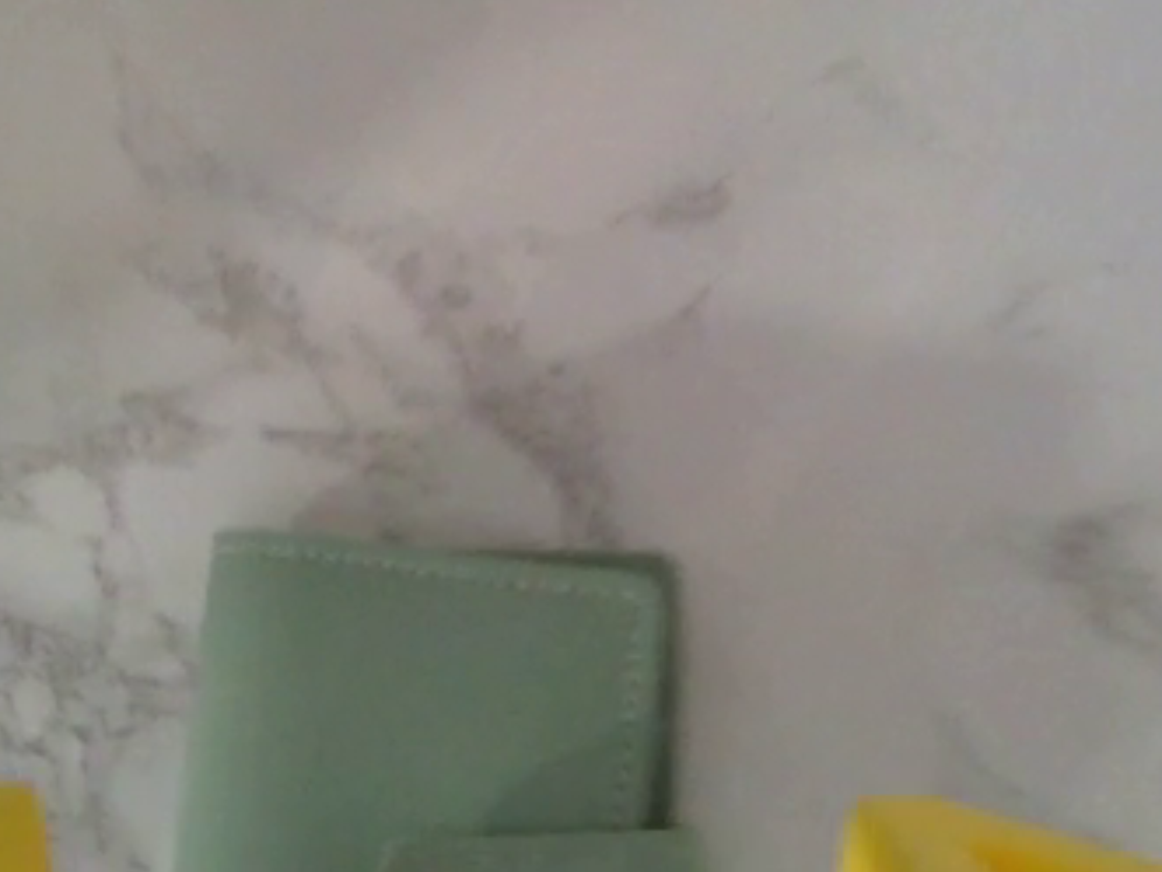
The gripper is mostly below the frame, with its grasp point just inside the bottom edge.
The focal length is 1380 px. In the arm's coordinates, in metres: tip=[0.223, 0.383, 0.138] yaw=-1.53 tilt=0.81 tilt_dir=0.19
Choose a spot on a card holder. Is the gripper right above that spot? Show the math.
Card holder: at (369, 744)
Spot straight below the gripper: (573, 859)
Error right in the picture ≈ -0.029 m
Error up in the picture ≈ 0.016 m
Picture right, in the arm's axes = (cos(yaw), sin(yaw)) = (cos(-1.53), sin(-1.53)) = (0.041, -0.999)
Picture up, in the arm's axes = (-sin(yaw), cos(yaw)) = (0.999, 0.041)
Move = error right * picture right + error up * picture up = -0.029 * (0.041, -0.999) + 0.016 * (0.999, 0.041) = (0.015, 0.030) m
New position = tip + move = (0.223, 0.383) + (0.015, 0.030) = (0.238, 0.413) m
Distance to move = sqrt(0.015^2 + 0.030^2) = 0.034 m
Lined up (within 0.02 m)? 0.034 >= 0.02, so no
